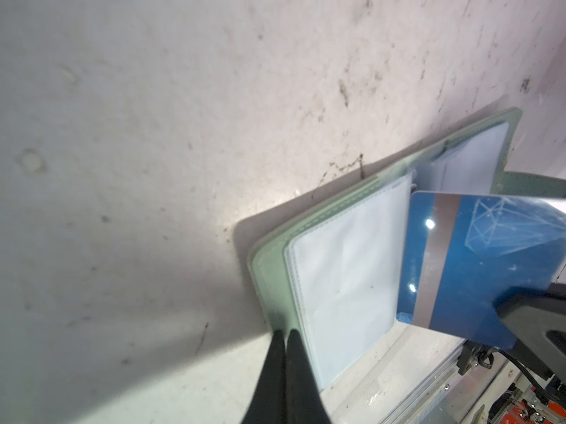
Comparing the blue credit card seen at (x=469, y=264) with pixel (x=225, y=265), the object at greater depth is the blue credit card seen at (x=469, y=264).
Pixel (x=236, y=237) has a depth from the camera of 75 millimeters.
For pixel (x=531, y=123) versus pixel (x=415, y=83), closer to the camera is pixel (x=415, y=83).
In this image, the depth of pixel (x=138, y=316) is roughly 70 millimeters.
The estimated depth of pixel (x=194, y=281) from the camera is 74 millimeters.
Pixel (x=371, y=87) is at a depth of 76 millimeters.
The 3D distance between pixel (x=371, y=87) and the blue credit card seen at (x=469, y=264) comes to 89 millimeters.
